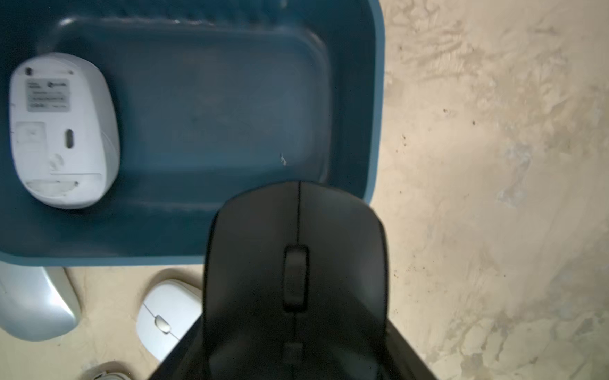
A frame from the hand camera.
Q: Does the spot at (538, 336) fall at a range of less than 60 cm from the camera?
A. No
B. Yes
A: B
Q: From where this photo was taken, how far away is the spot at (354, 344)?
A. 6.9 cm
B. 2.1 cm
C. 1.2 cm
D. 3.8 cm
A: A
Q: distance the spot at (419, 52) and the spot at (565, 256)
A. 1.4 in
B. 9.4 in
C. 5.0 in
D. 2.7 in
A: B
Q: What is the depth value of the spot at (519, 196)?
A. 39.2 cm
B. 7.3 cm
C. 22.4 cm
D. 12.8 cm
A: C
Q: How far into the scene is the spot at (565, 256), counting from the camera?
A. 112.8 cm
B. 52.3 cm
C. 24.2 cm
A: C
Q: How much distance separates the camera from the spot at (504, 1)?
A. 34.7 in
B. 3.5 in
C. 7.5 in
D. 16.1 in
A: C
